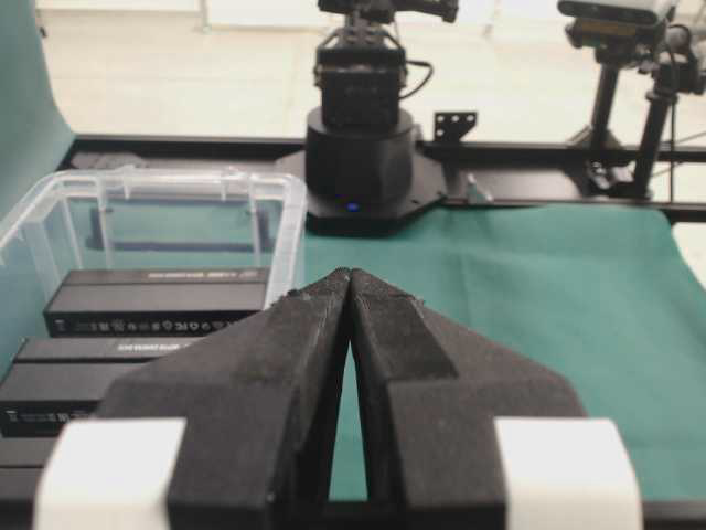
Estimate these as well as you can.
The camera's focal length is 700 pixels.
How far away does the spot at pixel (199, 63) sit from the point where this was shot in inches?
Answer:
About 113 inches.
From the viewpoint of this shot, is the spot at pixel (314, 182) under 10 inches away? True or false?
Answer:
False.
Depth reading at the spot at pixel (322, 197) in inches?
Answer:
30 inches from the camera.
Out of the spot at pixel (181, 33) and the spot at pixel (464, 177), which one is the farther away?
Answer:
The spot at pixel (181, 33) lies farther out.
